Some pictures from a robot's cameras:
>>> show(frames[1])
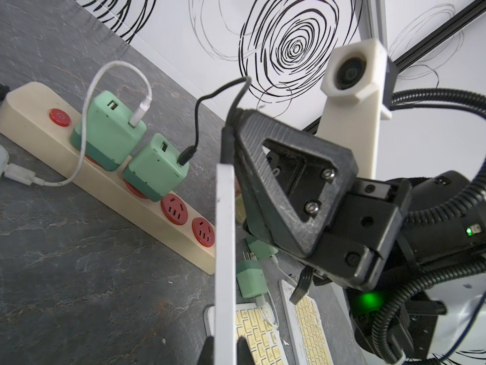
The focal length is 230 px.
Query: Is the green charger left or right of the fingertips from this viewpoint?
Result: Left.
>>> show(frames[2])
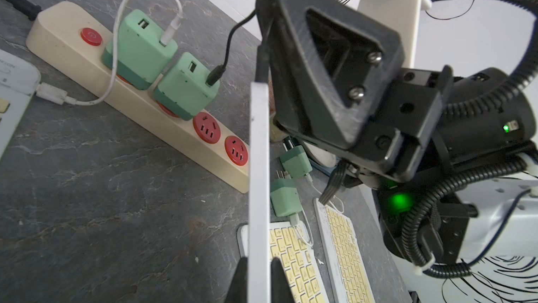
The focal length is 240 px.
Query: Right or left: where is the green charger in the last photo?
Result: Left.
